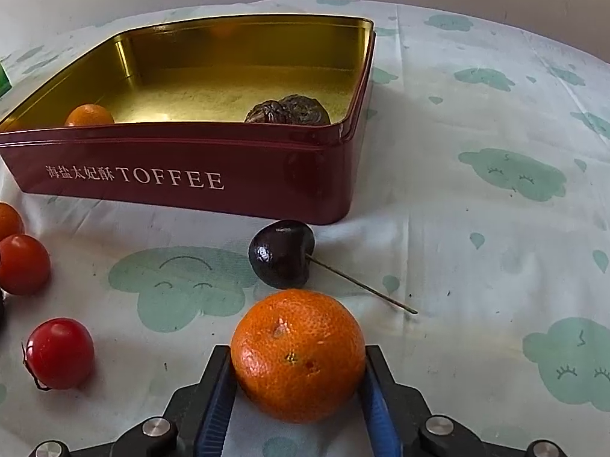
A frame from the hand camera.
Suppose the picture is drawn on a screen starting at its bottom row. Which shows up first, the dark cherry at x=280, y=253 or the mandarin at x=300, y=356?
A. the dark cherry B. the mandarin
=> B.
Would the red TOFFEE tin at x=177, y=178 get closer to the centre if the camera's view shifted left?
A. yes B. no
=> A.
First claim: the mandarin at x=300, y=356 is not nearer the camera than the dark wrinkled fruit at x=291, y=111. Second claim: the dark wrinkled fruit at x=291, y=111 is not nearer the camera than the mandarin at x=300, y=356. Which is accurate, the first claim or the second claim?
A. the first claim B. the second claim
=> B.
